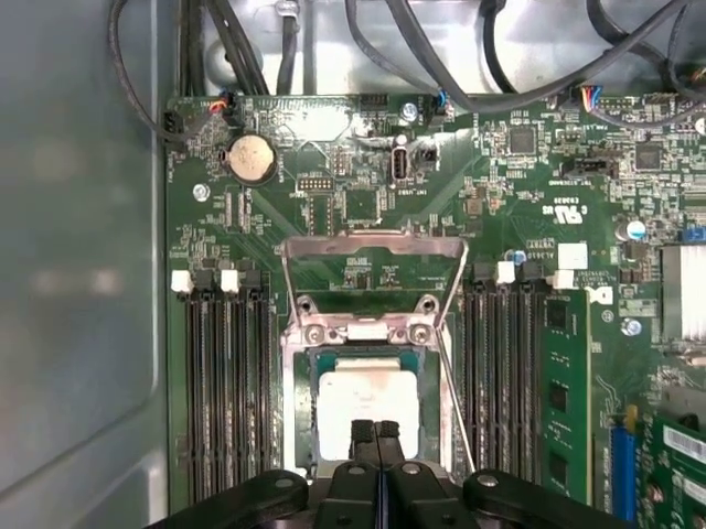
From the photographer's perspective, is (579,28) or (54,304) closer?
(54,304)

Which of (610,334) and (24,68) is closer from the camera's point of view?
(24,68)

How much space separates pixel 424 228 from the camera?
198mm

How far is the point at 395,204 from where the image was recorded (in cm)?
19.8

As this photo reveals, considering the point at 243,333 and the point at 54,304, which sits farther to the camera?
the point at 243,333

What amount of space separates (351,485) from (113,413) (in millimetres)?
102

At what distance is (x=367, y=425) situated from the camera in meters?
0.15

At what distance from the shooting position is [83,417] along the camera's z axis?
0.14m

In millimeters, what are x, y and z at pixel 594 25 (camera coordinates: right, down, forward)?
(107, -107, 190)

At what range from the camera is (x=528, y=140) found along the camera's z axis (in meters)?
0.20

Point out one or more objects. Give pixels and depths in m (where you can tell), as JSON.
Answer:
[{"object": "green board", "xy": [364, 203], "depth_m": 0.198}, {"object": "coin battery", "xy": [250, 158], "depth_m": 0.192}, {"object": "thin lever rod", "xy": [455, 402], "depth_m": 0.196}, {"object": "wire bail", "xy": [370, 246]}, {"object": "cpu cover", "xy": [364, 332], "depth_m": 0.192}]

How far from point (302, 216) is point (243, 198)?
0.092 feet

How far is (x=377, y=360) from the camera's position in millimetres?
191

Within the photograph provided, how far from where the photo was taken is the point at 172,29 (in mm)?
206

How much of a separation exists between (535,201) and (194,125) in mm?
153

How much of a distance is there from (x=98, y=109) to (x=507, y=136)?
0.17 meters

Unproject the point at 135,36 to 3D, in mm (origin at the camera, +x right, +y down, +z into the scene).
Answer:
(-86, -93, 173)

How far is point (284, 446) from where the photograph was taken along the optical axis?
0.643 ft
